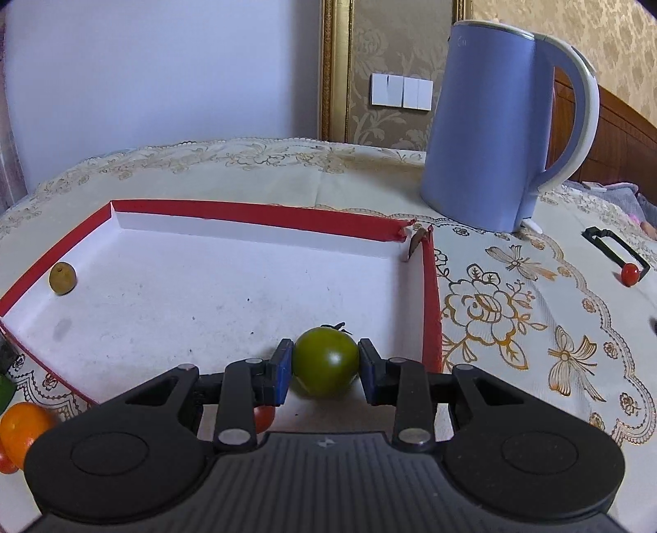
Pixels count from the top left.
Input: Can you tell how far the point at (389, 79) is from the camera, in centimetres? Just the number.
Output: 66.3
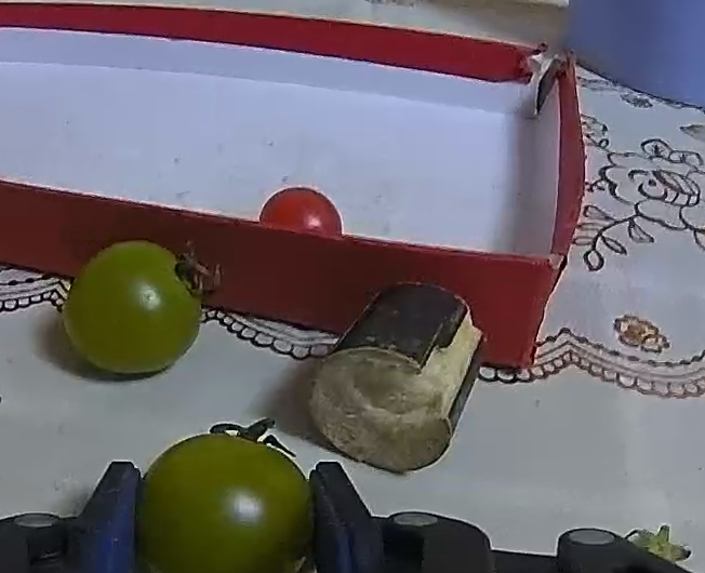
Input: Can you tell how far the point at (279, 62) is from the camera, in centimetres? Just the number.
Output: 37.2
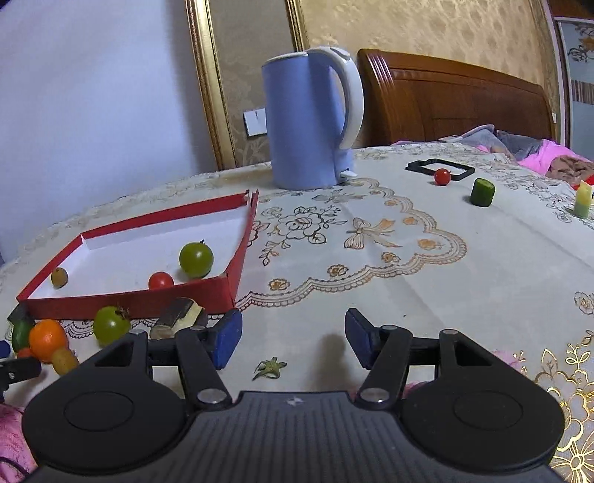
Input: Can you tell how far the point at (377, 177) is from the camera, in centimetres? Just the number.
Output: 45.3
